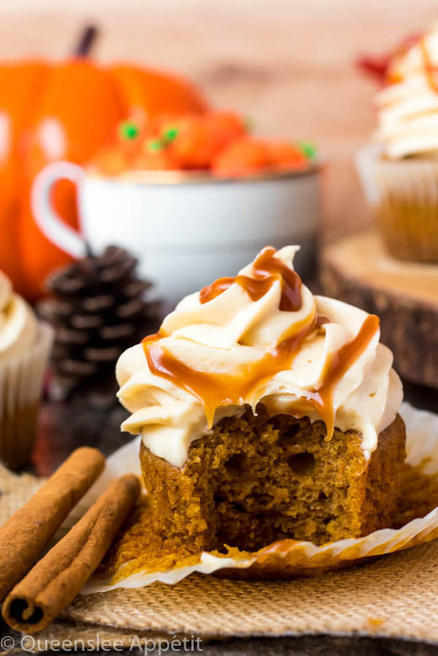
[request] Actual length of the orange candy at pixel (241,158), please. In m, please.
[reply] 0.024 m
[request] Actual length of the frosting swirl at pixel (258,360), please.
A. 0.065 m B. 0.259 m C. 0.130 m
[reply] A
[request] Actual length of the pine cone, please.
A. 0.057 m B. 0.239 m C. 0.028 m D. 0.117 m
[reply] A
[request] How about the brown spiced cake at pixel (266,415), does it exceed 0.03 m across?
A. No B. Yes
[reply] B
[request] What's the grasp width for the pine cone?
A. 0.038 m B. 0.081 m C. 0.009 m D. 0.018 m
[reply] A
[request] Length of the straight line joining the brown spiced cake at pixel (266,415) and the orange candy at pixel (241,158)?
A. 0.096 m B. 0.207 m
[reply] B
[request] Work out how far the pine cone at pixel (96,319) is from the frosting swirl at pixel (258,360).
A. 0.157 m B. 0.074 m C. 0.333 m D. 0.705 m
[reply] A
